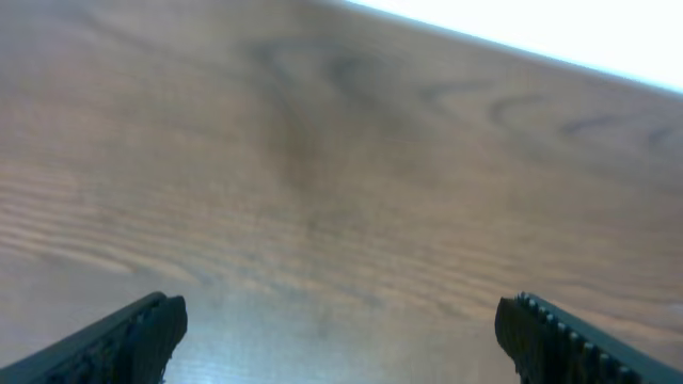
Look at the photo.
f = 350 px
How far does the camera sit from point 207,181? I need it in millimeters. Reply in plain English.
From where the picture was taken, point 207,181 is about 348 mm away.
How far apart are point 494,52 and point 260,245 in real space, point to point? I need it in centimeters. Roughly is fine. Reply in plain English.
The distance of point 494,52 from point 260,245 is about 38 cm.
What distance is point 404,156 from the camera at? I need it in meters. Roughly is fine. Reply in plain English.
Point 404,156 appears at a camera distance of 0.40 m.
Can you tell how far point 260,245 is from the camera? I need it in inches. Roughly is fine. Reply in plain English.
In this image, the depth of point 260,245 is roughly 14 in.
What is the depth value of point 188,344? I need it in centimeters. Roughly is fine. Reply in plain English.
The estimated depth of point 188,344 from the camera is 32 cm.
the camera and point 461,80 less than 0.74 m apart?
yes
